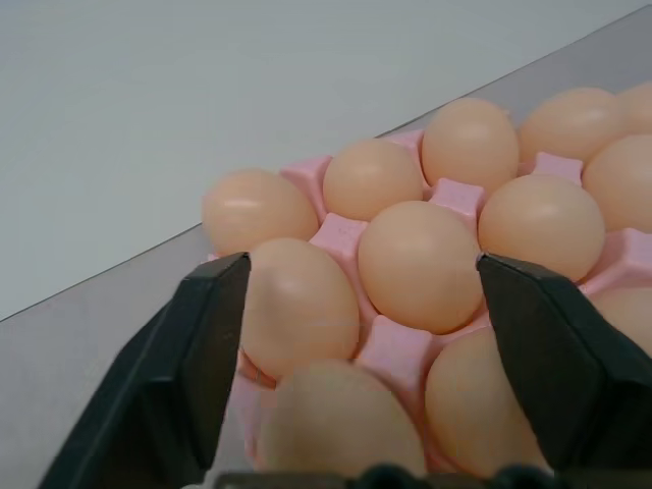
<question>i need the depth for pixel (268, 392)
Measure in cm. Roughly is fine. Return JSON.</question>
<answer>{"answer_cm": 11}</answer>
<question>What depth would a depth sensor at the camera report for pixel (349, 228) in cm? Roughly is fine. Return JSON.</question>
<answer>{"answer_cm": 14}</answer>
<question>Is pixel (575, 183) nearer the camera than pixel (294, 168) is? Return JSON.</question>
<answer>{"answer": true}</answer>
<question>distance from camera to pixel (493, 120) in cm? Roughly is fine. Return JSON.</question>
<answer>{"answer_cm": 16}</answer>
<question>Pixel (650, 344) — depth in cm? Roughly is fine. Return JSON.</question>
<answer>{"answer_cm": 10}</answer>
